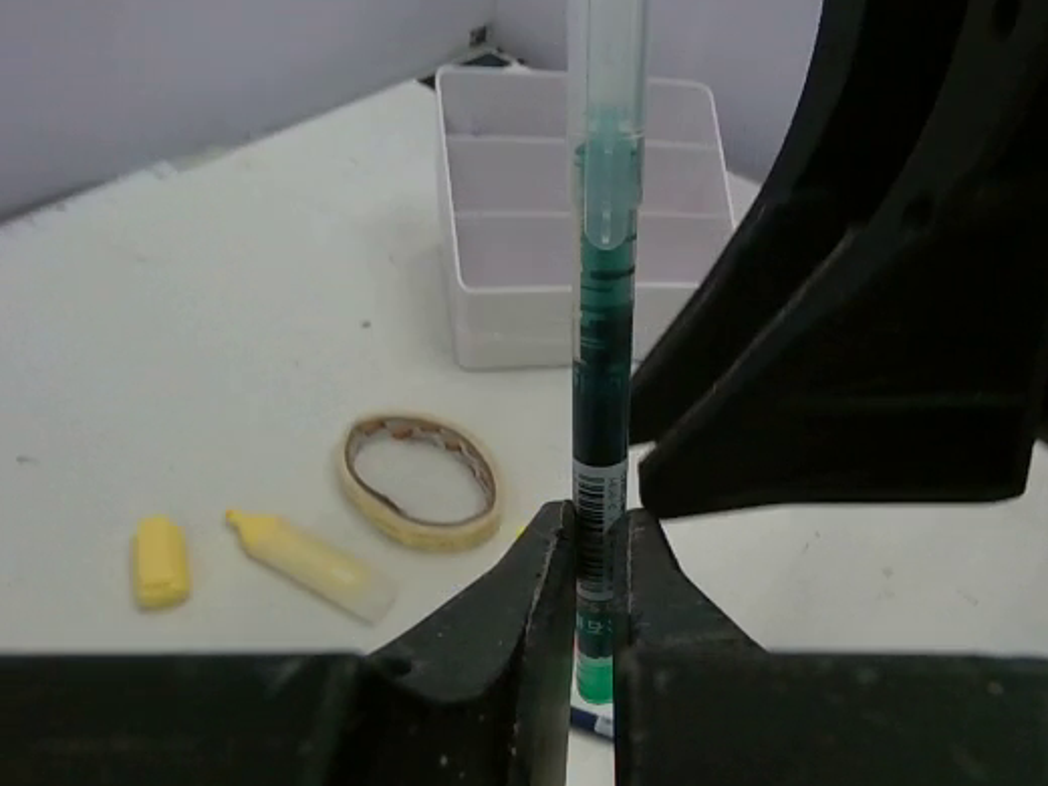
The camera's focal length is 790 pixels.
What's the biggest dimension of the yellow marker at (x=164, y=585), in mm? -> 47 mm
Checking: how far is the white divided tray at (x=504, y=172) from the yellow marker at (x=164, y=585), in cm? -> 32.2 cm
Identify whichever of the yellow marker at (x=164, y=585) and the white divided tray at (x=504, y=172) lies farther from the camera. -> the white divided tray
